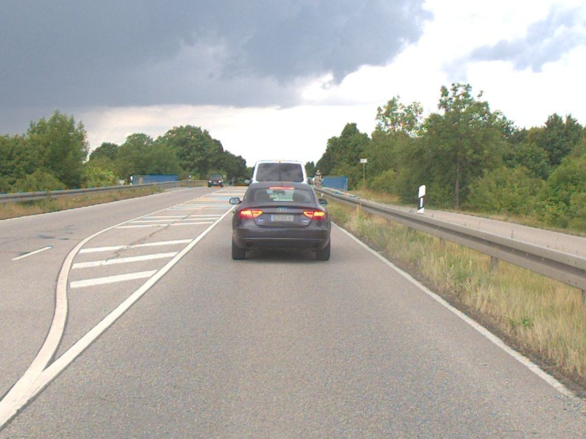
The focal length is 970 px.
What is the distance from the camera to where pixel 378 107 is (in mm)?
63118

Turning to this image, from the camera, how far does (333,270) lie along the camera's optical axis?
1588 centimetres

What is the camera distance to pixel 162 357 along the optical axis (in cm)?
821

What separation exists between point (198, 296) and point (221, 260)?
499cm

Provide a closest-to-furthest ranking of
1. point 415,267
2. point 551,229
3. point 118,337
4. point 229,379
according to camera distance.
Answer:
1. point 229,379
2. point 118,337
3. point 415,267
4. point 551,229

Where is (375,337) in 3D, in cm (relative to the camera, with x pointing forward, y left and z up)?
(934, -79, -108)

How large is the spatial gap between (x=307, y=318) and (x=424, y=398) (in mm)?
3839

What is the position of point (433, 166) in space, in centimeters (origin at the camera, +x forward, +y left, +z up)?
(4926, -718, 258)

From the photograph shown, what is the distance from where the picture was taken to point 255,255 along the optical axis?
18465mm

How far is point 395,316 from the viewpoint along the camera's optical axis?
10701 millimetres

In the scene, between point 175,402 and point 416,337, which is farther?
point 416,337

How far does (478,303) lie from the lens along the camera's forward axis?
445 inches

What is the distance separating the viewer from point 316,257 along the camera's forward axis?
18083 millimetres

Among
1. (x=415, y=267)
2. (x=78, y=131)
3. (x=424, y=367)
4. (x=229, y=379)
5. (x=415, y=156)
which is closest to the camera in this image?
(x=229, y=379)

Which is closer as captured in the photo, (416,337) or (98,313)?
(416,337)

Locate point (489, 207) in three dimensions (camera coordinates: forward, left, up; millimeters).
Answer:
(43275, -8798, 501)

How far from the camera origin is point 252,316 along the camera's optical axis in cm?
1054

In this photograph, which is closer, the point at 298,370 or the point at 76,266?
the point at 298,370

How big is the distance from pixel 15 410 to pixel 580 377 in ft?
13.6

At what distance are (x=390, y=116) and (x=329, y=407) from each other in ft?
184

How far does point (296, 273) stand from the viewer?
15228 mm

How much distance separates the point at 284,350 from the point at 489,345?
192 cm

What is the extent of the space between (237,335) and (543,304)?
3.14 meters
